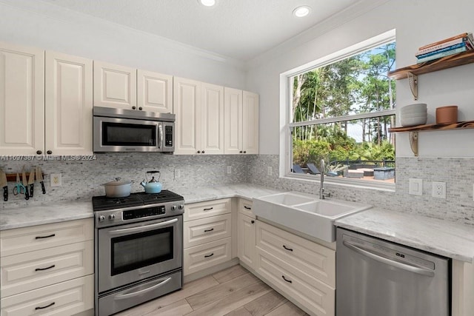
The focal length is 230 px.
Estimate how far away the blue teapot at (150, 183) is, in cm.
246.3
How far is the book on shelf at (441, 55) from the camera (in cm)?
150.0
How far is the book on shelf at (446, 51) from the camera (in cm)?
148.2
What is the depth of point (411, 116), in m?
1.650
